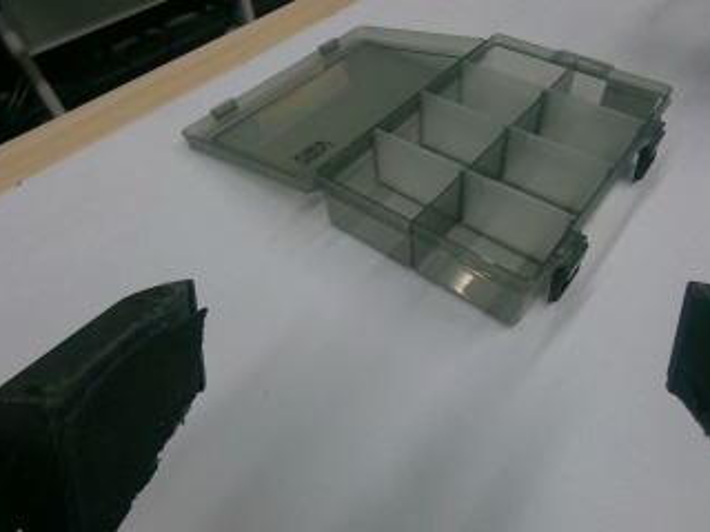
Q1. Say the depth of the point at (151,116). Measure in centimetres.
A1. I'd estimate 38.5 centimetres.

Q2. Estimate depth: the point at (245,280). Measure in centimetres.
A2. Depth: 27.0 centimetres.

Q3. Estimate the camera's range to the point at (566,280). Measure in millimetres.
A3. Its depth is about 229 millimetres.

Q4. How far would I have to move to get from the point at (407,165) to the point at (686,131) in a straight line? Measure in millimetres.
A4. Around 210 millimetres.

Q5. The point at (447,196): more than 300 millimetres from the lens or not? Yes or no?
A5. No.

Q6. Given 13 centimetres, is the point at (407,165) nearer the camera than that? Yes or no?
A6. No.

